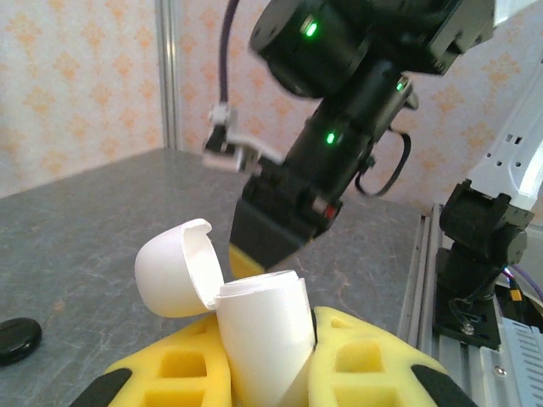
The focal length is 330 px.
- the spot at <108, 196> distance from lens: 65.2 cm.
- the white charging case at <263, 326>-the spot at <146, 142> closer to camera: The white charging case at <263, 326>.
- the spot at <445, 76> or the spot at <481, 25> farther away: The spot at <445, 76>.
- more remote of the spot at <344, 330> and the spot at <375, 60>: The spot at <375, 60>.
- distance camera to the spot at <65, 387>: 29.7 cm.
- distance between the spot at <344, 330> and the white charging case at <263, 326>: 2.1 cm.
